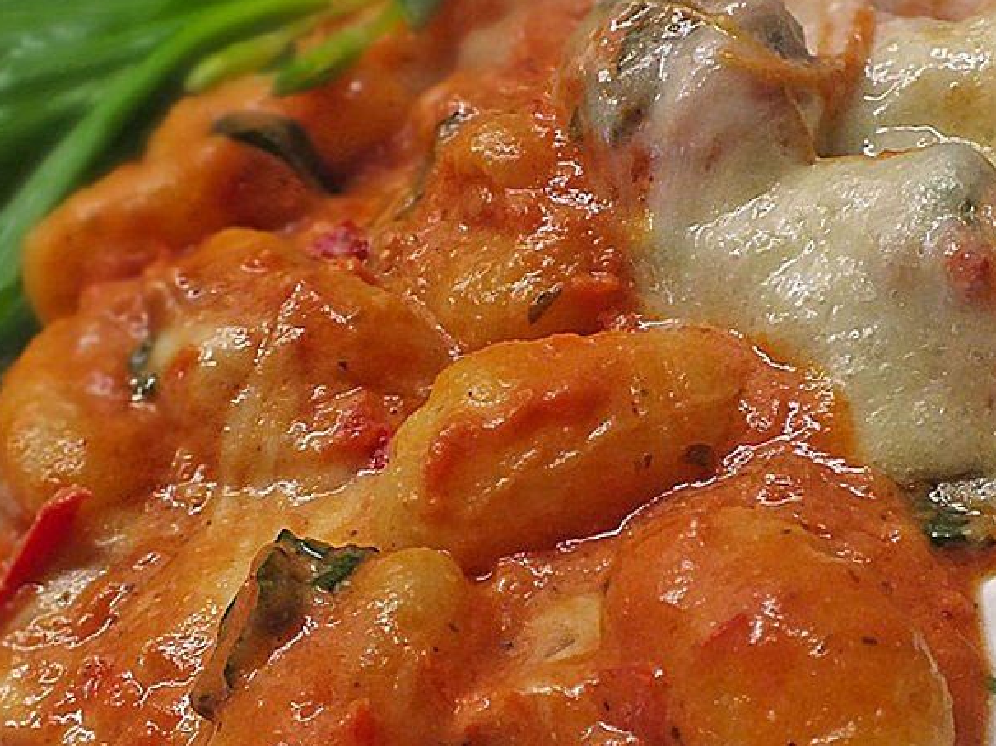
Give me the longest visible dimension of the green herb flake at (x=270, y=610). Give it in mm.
approx. 17 mm
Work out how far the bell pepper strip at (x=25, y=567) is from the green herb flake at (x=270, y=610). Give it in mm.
approx. 36 mm
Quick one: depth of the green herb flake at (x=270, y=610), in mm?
approx. 183 mm
